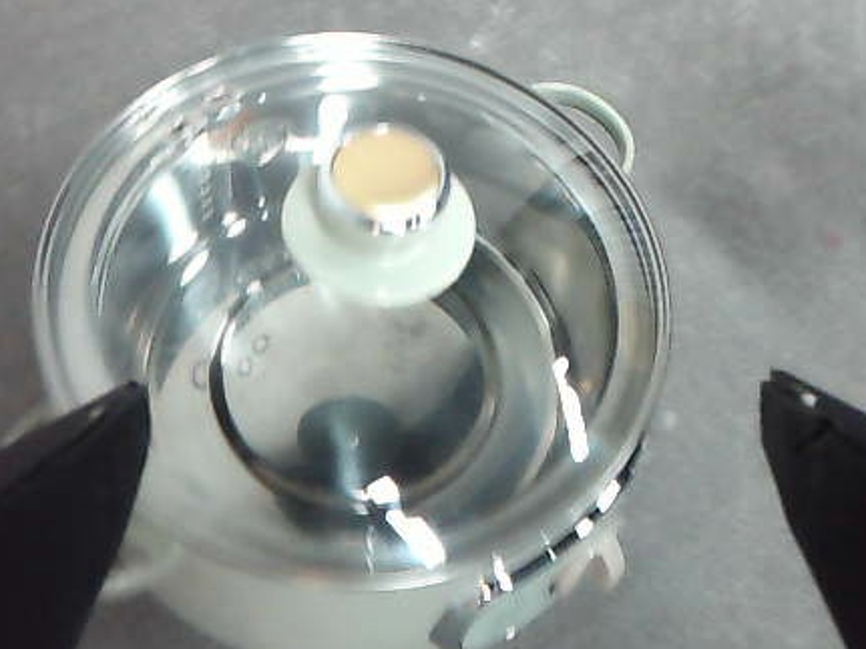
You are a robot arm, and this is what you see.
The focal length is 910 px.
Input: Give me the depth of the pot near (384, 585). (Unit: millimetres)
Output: 293 millimetres
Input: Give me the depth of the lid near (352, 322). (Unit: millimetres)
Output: 477 millimetres
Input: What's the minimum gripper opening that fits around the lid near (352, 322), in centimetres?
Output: 23.8 centimetres
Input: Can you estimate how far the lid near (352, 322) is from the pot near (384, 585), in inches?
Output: 7.8 inches
